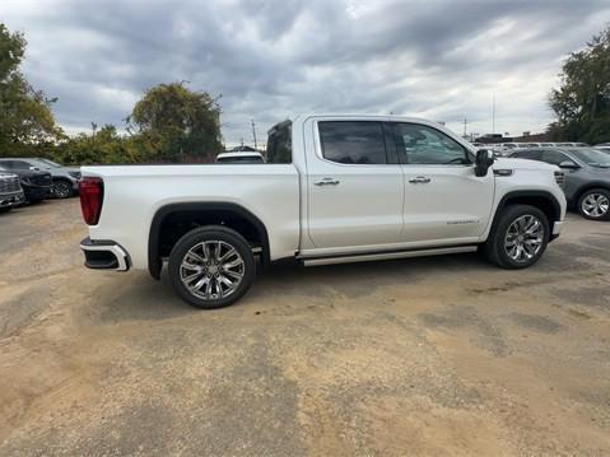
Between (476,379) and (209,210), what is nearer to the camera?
(476,379)

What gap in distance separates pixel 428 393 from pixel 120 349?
227 centimetres

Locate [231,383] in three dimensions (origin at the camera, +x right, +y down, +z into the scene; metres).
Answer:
(-0.49, 1.02, 2.56)

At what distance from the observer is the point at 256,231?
401 cm

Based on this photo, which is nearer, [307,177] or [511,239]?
[307,177]

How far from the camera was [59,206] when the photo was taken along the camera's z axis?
1241cm

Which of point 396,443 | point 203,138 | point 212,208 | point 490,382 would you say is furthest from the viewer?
point 203,138

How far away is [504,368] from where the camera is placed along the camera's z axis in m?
2.73

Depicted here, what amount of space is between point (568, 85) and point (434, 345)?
47699mm

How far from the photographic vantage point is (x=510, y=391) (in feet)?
8.12

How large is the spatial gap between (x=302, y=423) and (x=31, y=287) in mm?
3937

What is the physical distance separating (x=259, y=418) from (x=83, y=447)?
92 cm

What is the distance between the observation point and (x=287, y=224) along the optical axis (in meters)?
3.87

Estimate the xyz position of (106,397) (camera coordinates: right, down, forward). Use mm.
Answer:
(-1247, 1061, 2430)

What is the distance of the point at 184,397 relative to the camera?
2.42 meters

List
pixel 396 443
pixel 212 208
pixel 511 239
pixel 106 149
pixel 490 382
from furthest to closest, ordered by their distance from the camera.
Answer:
pixel 106 149, pixel 511 239, pixel 212 208, pixel 490 382, pixel 396 443

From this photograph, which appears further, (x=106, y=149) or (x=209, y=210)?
(x=106, y=149)

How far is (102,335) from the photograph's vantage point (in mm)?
3263

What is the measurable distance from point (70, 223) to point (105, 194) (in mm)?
6728

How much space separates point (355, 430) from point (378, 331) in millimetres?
1202

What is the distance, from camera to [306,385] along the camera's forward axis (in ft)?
8.35

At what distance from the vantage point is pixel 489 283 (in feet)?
14.4

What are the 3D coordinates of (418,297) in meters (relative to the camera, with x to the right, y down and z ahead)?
(1.14, 0.69, 4.00)
